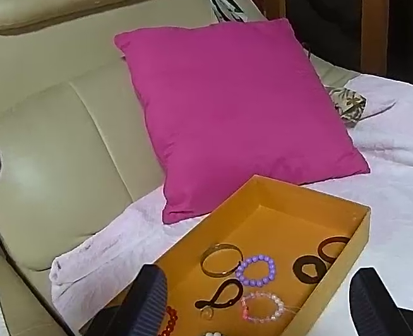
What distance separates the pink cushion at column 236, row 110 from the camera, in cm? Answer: The depth is 65.5 centimeters.
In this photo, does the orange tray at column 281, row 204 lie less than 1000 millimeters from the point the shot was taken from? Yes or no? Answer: yes
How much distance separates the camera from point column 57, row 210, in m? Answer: The camera is 0.630 meters from point column 57, row 210.
